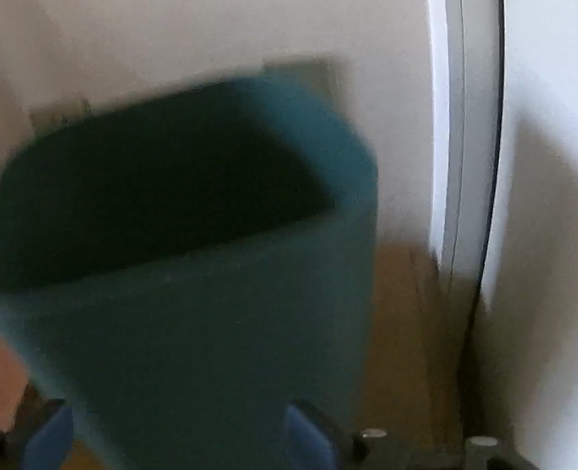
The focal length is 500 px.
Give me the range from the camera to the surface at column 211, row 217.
46.8 centimetres.
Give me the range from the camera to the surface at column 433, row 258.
63.0 centimetres.
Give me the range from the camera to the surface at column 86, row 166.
40.6 centimetres.
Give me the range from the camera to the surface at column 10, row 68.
52.7 centimetres.
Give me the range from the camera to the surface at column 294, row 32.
53.1 centimetres.
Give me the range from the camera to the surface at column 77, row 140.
40.0 centimetres.
